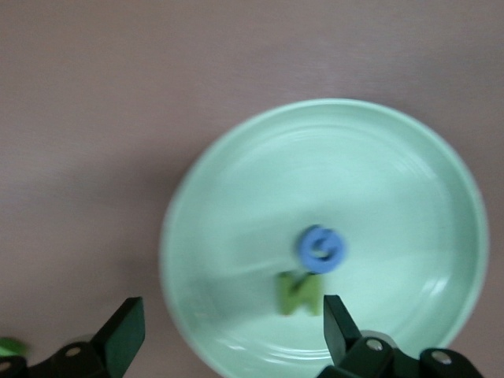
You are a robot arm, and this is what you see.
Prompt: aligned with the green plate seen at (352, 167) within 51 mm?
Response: no

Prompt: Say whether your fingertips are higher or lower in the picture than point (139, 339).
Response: higher

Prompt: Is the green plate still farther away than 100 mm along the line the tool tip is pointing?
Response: no

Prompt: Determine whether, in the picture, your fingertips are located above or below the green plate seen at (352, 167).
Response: below

